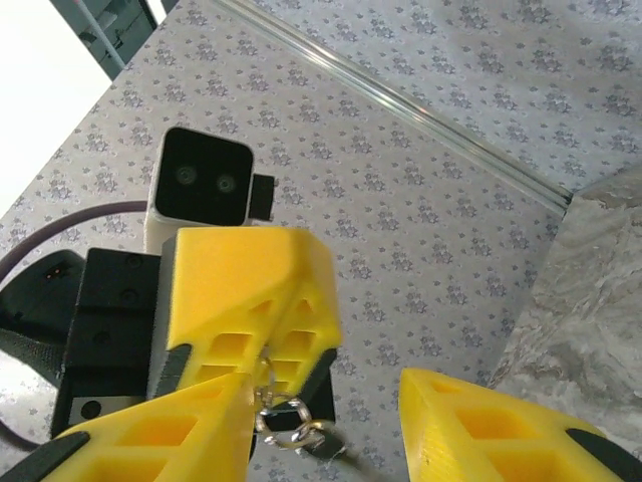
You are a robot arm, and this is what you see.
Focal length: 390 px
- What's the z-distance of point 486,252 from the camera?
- 79.6 cm
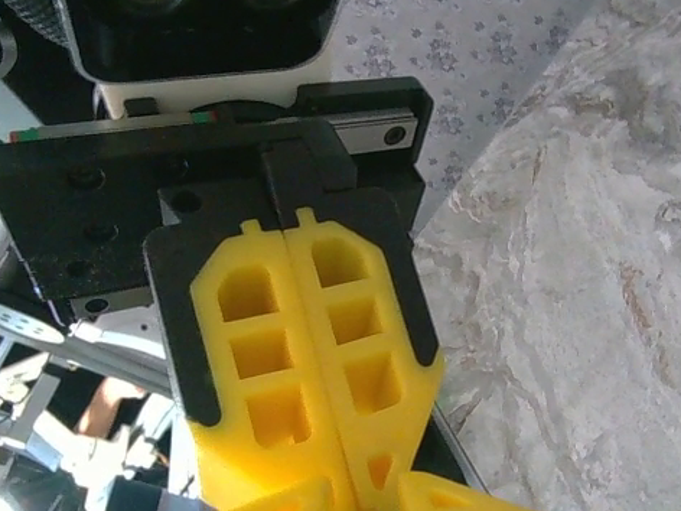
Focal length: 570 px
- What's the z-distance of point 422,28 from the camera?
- 72.5 cm
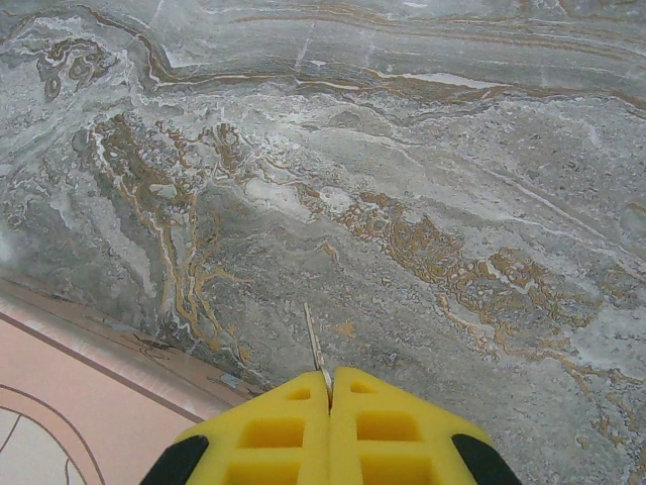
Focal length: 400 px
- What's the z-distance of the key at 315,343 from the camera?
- 17.7 cm
